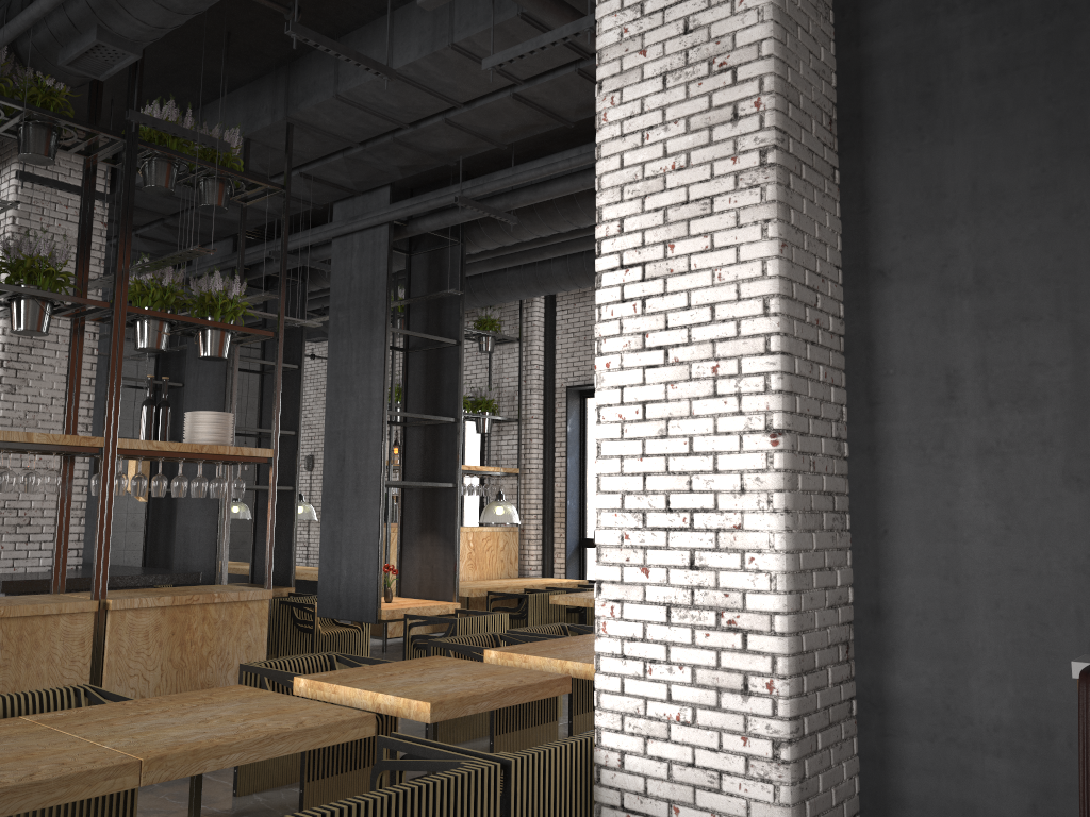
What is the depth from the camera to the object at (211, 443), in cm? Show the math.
Edges: (183, 442), (232, 444)
Physical size across the view ≈ 35.5 cm
Apparent size = √((232 - 183)² + (444 - 442)²) = 49 px
Focal length ≈ 940 px
Distance from the camera = focal length · physical size / apparent size = 940 · 35.5 / 49 = 681.0 cm
